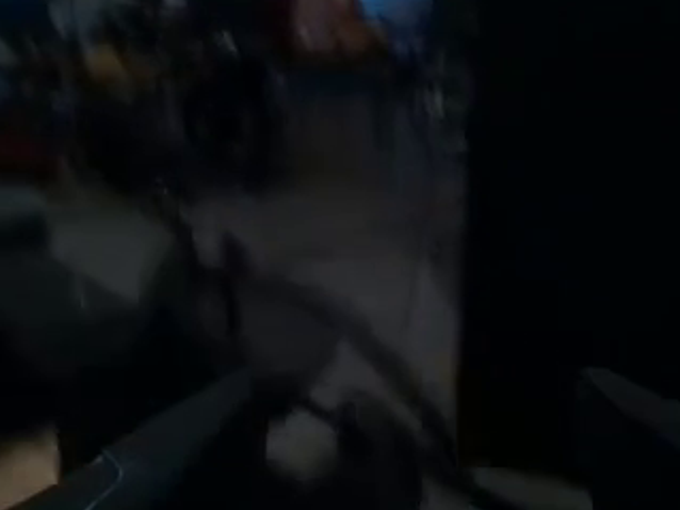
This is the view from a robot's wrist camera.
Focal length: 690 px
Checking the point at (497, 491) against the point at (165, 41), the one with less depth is the point at (497, 491).
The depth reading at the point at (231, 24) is 5.10 meters.
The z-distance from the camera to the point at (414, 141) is 5.02 meters.
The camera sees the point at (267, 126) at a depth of 5.18 meters.
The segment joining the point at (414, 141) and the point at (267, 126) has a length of 1.09 meters.
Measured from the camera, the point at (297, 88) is 5.14 meters away.
